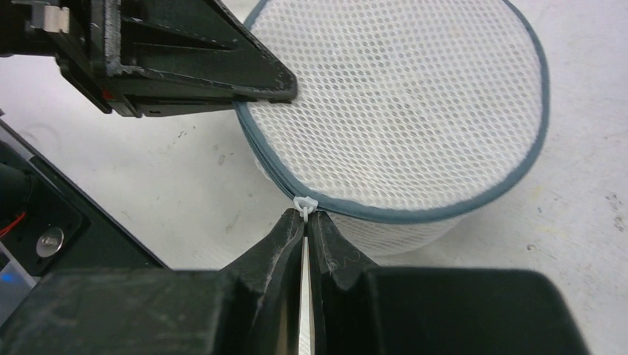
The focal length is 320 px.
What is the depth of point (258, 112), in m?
0.156
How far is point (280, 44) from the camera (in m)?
0.165
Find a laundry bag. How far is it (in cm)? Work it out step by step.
Pixel: (406, 136)
Edges: (242, 127), (546, 127)
Span in pixels = 546 - 242 = 304 px
Real span ≈ 14.6 cm
Depth = focal length * real span / span in pixels = 320 * 14.6 / 304 = 15.4 cm
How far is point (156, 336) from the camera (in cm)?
3.0
